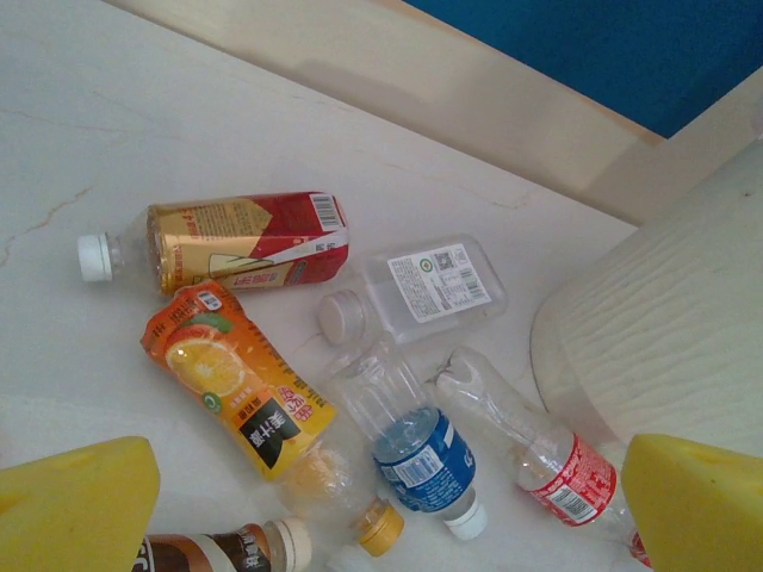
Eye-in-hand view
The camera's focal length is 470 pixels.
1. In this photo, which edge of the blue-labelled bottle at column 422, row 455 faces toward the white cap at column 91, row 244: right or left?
left
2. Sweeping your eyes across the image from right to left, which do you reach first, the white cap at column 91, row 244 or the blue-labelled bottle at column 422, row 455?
the blue-labelled bottle
